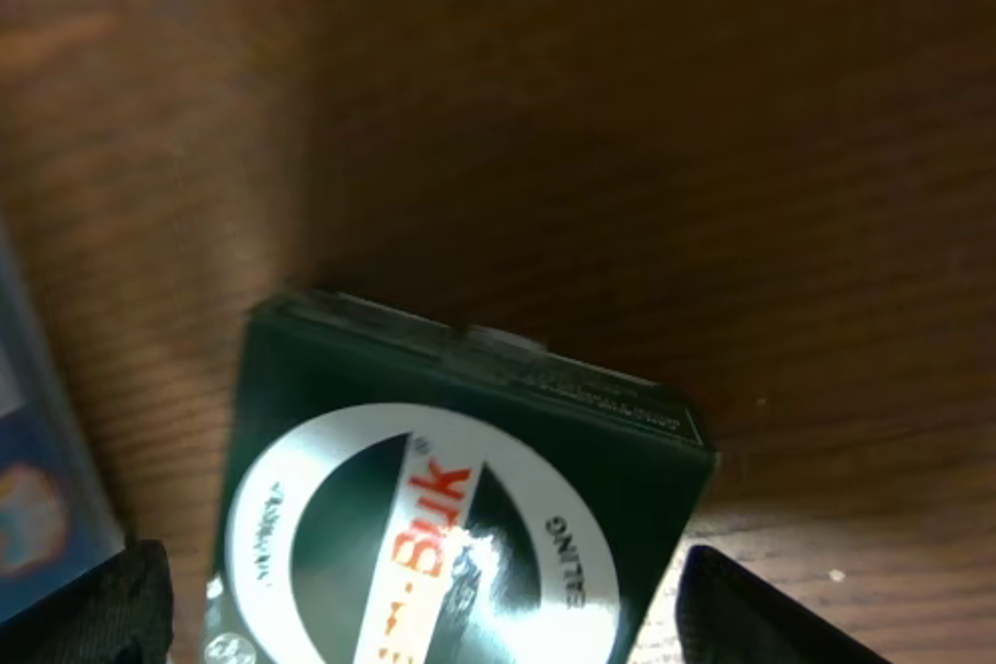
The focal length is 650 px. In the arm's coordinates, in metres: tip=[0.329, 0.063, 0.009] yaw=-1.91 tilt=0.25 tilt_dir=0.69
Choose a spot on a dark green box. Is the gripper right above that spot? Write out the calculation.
Dark green box: at (465, 474)
Going straight down, the gripper lands at: (421, 596)
Offset right in the picture ≈ 0.007 m
Offset up in the picture ≈ 0.024 m
Picture right, in the arm's axes = (cos(yaw), sin(yaw)) = (cos(-1.91), sin(-1.91)) = (-0.333, -0.943)
Picture up, in the arm's axes = (-sin(yaw), cos(yaw)) = (0.943, -0.333)
Move = offset right × picture right + offset up × picture up = 0.007 × (-0.333, -0.943) + 0.024 × (0.943, -0.333) = (0.020, -0.015) m
Target = tip + move = (0.329, 0.063) + (0.020, -0.015) = (0.349, 0.048) m
Distance to move = √(0.020² + (-0.015)²) = 0.025 m
Lined up (within 0.02 m)? 0.025 ≥ 0.02, so no
